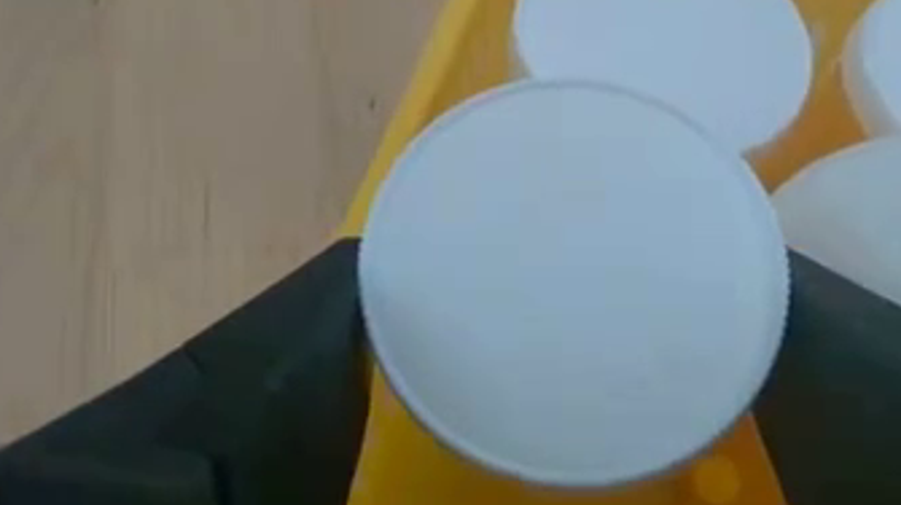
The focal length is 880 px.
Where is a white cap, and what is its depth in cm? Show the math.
Location: (574, 256)
Edges: (508, 474), (635, 95)
Apparent span = sqrt((635 - 508)^2 + (474 - 95)^2) = 400 px
Actual span: about 4.8 cm
Depth = focal length * actual span / apparent span = 880 * 4.8 / 400 = 10.6 cm
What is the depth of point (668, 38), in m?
0.14
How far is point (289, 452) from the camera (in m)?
0.07
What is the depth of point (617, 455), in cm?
9.7
